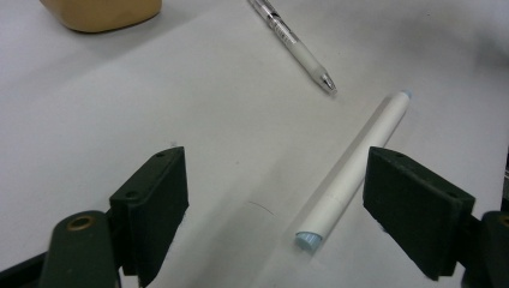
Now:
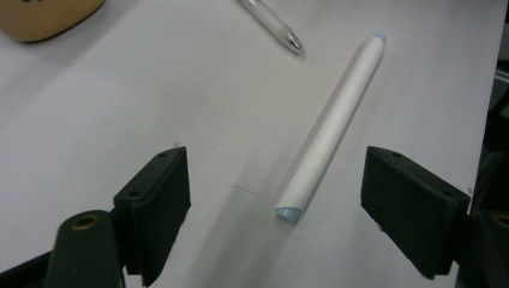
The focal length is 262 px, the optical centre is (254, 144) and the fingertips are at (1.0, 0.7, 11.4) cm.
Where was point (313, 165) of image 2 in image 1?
[339, 194]
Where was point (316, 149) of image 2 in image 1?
[341, 181]
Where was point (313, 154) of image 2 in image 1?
[339, 184]
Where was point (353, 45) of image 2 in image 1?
[380, 96]
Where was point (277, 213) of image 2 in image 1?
[297, 237]
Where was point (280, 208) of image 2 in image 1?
[302, 232]
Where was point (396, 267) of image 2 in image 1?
out of view
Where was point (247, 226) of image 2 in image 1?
[263, 246]
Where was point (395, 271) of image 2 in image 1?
out of view
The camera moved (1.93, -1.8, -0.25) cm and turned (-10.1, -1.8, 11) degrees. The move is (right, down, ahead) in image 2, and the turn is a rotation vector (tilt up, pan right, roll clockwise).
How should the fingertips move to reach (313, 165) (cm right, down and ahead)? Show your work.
In image 1: (339, 194)
Lens distortion: small
Corrected for the turn = (339, 194) rotated by (10.1, 1.8, -11) degrees = (351, 130)
Parallax in x = 351 - 313 = 38 px
Pixels from centre = 351 - 254 = 97 px
Depth = (focal length * move right - pixels from centre * move ahead) / parallax = (262 * 1.93 - 97 * (-0.25)) / 38 = (505.66 - (-24.25)) / 38 = 529.91 / 38 = 13.9 cm
Right of the camera = (x - centre x) * depth / focal length = (313 - 254) * 13.9 / 262 = 3.1 cm
Down from the camera = (y - centre y) * depth / focal length = (165 - 144) * 13.9 / 262 = 1.1 cm
Offset = (right, down, depth) - fingertips = (3.1, 1.1, 13.9) - (1.0, 0.7, 11.4) = (2.1, 0.4, 2.5) cm
Is that point where the fingertips would close? no
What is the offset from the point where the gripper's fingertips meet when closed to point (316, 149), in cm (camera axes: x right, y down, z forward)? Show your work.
In image 1: (341, 181)
Lens distortion: small
Corrected for the turn = (341, 181) rotated by (10.1, 1.8, -11) degrees = (351, 117)
Parallax in x = 351 - 316 = 35 px
Pixels from centre = 351 - 254 = 97 px
Depth = (focal length * move right - pixels from centre * move ahead) / parallax = (262 * 1.93 - 97 * (-0.25)) / 35 = (505.66 - (-24.25)) / 35 = 529.91 / 35 = 15.1 cm
Right of the camera = (x - centre x) * depth / focal length = (316 - 254) * 15.1 / 262 = 3.6 cm
Down from the camera = (y - centre y) * depth / focal length = (149 - 144) * 15.1 / 262 = 0.3 cm
Offset = (right, down, depth) - fingertips = (3.6, 0.3, 15.1) - (1.0, 0.7, 11.4) = (2.6, -0.4, 3.7) cm
Is that point where the fingertips would close? no
